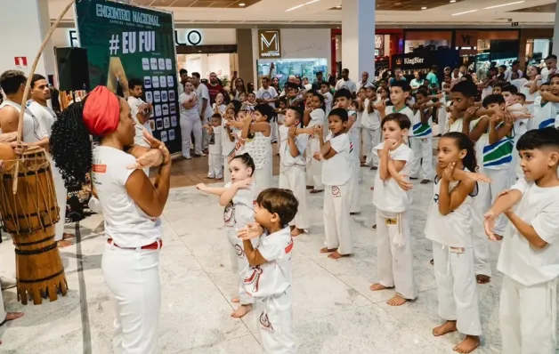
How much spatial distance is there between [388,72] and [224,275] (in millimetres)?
11710

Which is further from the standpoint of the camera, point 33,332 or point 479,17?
point 479,17

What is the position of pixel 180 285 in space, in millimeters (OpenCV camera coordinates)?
(-780, 850, 3691)

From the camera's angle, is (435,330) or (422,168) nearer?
(435,330)

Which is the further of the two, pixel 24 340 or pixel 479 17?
pixel 479 17

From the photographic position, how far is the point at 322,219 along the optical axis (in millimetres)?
5285

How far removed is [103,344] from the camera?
2906mm

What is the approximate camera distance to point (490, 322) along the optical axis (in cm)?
296

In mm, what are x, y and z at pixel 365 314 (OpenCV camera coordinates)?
(571, 914, 3121)

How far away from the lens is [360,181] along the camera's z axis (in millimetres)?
6680

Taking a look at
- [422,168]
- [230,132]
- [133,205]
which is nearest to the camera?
[133,205]

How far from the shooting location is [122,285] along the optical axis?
195 centimetres

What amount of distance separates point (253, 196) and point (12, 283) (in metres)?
2.34

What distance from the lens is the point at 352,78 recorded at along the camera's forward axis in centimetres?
1099

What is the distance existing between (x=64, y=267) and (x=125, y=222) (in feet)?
8.59

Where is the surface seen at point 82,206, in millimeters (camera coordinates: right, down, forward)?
(-2388, 361, 5688)

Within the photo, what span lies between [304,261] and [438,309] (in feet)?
4.35

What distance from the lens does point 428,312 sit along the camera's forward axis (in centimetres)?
311

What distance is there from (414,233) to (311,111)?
1.97 metres

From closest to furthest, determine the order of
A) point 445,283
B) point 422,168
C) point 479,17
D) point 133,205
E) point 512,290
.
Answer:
point 133,205 < point 512,290 < point 445,283 < point 422,168 < point 479,17

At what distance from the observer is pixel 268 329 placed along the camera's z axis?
2289 mm

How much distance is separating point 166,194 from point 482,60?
18.8 meters

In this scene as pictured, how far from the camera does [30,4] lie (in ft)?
24.1
